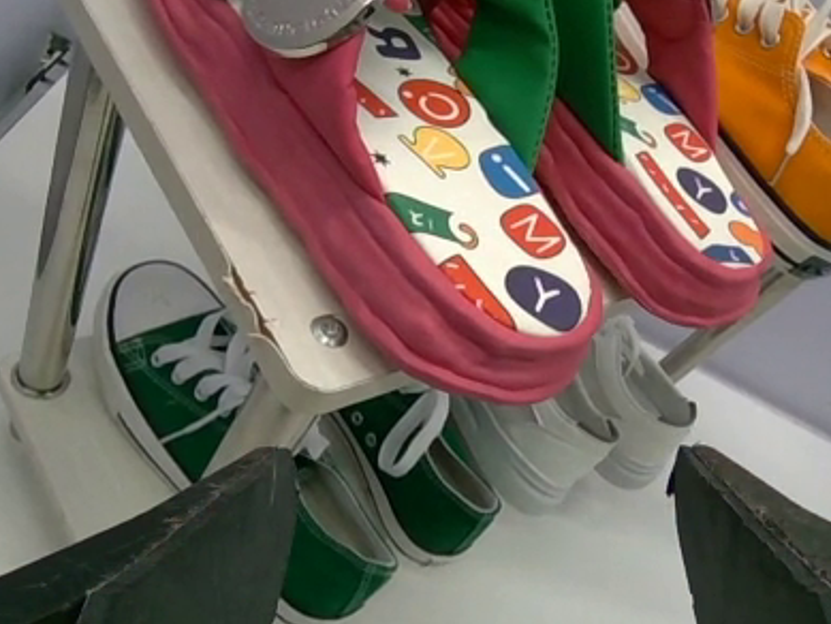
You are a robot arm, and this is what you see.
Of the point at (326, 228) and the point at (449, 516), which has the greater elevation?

the point at (326, 228)

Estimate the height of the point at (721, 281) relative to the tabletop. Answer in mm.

374 mm

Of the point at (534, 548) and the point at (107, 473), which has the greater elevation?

the point at (107, 473)

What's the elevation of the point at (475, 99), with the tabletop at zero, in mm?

378 mm

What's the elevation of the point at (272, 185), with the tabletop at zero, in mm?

351 mm

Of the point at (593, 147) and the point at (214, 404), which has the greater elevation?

the point at (593, 147)

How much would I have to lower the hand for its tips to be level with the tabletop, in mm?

423 mm

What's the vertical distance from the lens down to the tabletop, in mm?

538 mm

